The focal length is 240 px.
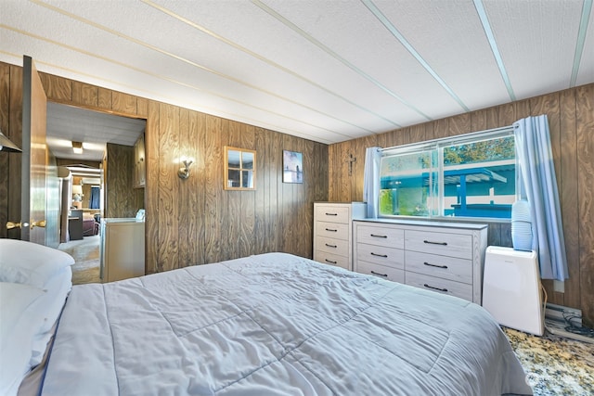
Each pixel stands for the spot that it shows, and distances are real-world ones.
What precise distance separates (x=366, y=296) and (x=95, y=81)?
2908 millimetres

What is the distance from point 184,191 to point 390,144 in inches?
121

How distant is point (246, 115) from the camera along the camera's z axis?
120 inches

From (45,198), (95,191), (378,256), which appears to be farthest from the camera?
(95,191)

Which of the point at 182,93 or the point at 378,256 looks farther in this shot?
the point at 378,256

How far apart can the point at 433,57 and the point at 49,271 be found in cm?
271

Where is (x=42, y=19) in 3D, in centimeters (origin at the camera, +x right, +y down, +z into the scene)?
(-154, -109, 143)

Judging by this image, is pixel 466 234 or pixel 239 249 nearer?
pixel 466 234

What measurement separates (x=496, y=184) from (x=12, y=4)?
173 inches

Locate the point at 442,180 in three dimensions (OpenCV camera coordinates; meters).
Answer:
(2.02, -0.24, 3.27)

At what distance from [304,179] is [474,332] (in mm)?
3340

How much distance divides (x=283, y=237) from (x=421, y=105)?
2.63 metres

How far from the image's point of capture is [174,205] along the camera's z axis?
2717 mm

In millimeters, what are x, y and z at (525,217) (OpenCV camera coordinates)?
(2351, 200, 2422)

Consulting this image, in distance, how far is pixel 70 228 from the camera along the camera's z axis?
23.0 feet

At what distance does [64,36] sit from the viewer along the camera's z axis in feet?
5.20

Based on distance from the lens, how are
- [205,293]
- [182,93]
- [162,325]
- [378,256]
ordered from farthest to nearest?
[378,256] > [182,93] > [205,293] > [162,325]

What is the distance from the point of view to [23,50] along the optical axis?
172 centimetres

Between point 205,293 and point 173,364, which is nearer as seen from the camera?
point 173,364

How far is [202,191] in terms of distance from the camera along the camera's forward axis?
294 centimetres

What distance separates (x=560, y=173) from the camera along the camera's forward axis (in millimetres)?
2385

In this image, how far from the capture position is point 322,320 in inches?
42.7

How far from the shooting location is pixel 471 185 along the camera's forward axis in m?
3.05
